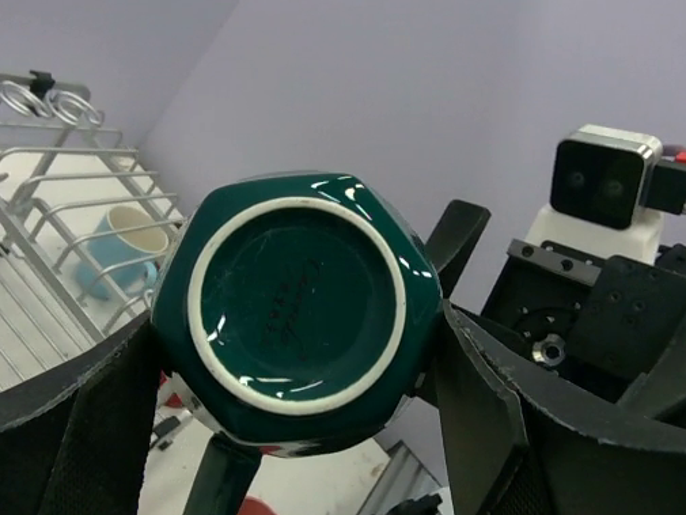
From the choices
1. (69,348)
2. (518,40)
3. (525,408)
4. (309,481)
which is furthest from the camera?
(518,40)

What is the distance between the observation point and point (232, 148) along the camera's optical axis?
96.6 centimetres

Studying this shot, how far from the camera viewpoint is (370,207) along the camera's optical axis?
125 millimetres

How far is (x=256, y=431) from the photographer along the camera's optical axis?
119 mm

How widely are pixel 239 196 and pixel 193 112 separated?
3.091 feet

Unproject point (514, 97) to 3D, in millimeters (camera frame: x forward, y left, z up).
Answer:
(783, -252, 236)

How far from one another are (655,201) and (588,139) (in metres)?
0.043

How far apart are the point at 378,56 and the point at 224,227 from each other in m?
0.800

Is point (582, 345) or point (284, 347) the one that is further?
point (582, 345)

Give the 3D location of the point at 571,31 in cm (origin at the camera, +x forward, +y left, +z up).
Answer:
(74.4, -32.0, 31.7)

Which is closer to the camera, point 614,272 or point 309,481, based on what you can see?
point 614,272

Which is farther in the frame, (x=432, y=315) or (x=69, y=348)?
(x=69, y=348)

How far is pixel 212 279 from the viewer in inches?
4.72

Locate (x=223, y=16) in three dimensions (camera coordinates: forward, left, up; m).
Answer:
(0.920, 0.210, 0.422)

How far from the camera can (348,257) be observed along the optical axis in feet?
0.408

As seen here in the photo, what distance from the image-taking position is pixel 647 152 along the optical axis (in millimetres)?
239

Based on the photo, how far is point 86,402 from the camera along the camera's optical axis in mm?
90

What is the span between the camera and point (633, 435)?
64mm

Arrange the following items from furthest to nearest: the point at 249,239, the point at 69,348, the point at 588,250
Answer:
the point at 69,348
the point at 588,250
the point at 249,239

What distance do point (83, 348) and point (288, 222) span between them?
55.6cm

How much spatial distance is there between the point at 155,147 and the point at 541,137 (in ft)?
2.322

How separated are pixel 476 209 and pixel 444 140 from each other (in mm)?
583

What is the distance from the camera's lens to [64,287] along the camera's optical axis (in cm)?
36.2
